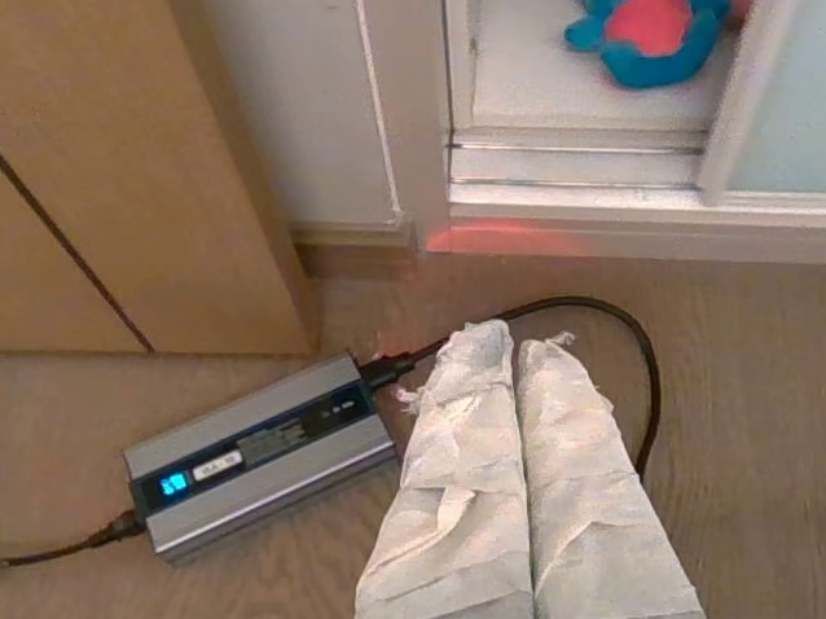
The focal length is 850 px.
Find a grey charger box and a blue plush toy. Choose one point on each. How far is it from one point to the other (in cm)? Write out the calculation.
Grey charger box: at (247, 460), depth ≈ 74.8 cm
Blue plush toy: at (650, 22), depth ≈ 79.0 cm
Difference in the image plane ≈ 55.0 cm
Depth difference = 79.0 − 74.8 = 4.2 cm
Distance = √(difference in the image plane² + depth difference²) = √(55.0² + 4.2²) = 55.2 cm
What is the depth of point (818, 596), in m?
0.712
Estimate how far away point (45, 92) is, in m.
0.503
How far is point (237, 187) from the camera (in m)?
0.583
